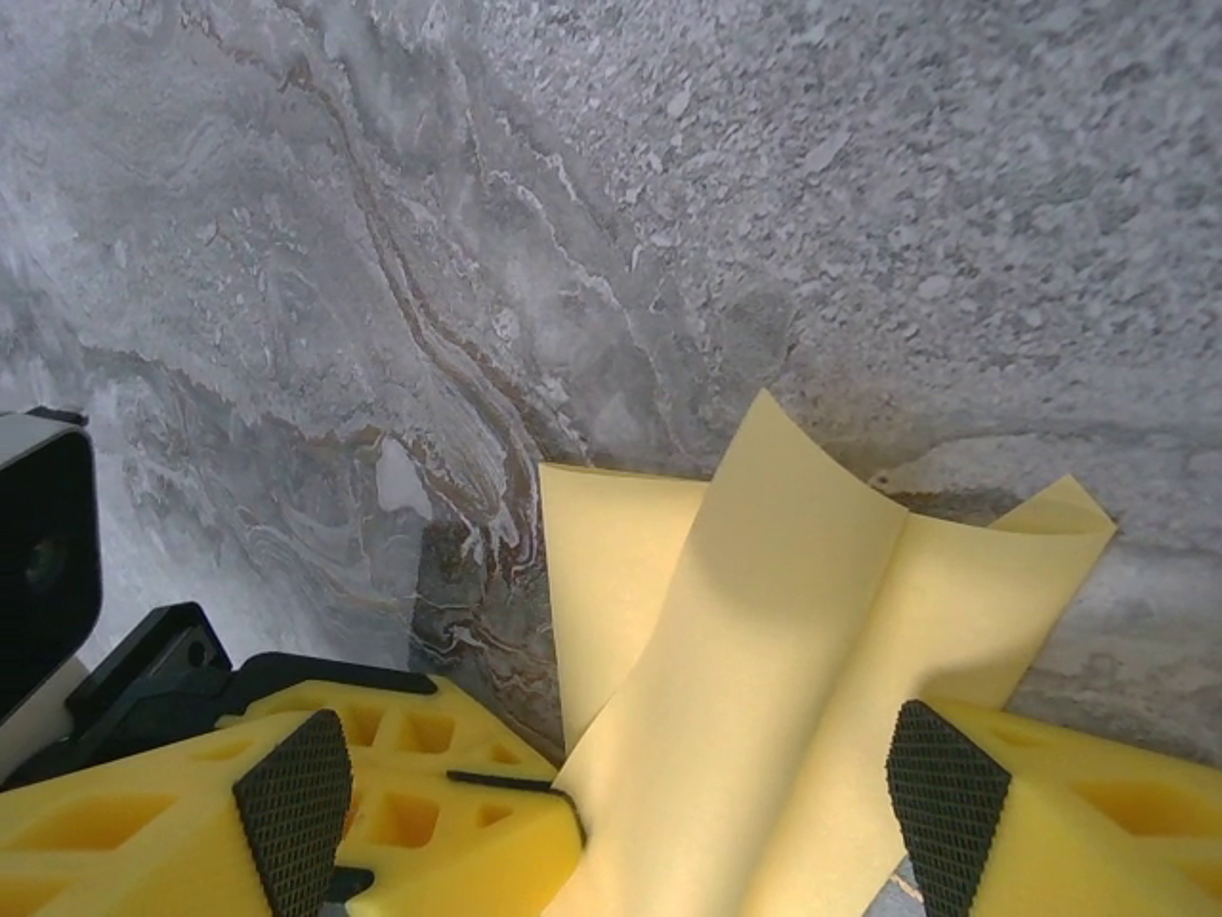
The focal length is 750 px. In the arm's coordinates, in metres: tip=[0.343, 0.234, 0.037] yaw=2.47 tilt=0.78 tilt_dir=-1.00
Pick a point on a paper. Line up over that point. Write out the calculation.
Paper: pixel (812, 602)
Going straight down, the gripper lands at: (709, 685)
Offset right in the picture ≈ 0.015 m
Offset up in the picture ≈ 0.017 m
Picture right, in the arm's axes = (cos(yaw), sin(yaw)) = (cos(2.47), sin(2.47)) = (-0.783, 0.622)
Picture up, in the arm's axes = (-sin(yaw), cos(yaw)) = (-0.622, -0.783)
Move = offset right · picture right + offset up · picture up = 0.015 · (-0.783, 0.622) + 0.017 · (-0.622, -0.783) = (-0.022, -0.004) m
New position = tip + move = (0.343, 0.234) + (-0.022, -0.004) = (0.321, 0.230) m
Length of the move = √((-0.022)² + (-0.004)²) = 0.022 m
Lined up already (within 0.02 m)? 0.022 ≥ 0.02, so no
